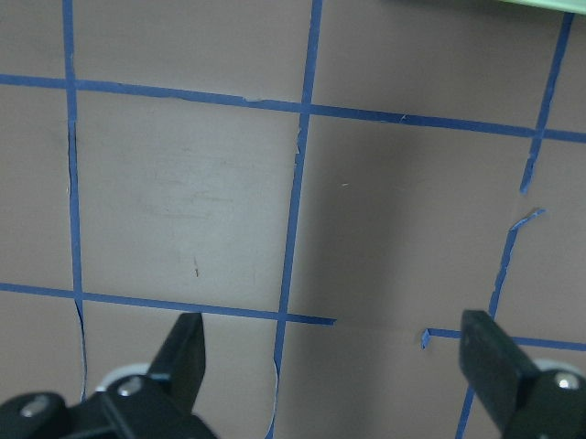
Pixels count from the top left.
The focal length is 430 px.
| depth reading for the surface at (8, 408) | 3.6 in |
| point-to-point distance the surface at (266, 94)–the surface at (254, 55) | 1.5 in |
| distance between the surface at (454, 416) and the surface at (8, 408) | 21.6 in |
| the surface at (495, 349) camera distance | 4.6 in |
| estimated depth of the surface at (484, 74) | 16.4 in |
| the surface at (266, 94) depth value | 16.8 in |
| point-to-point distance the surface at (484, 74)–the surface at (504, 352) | 14.6 in |
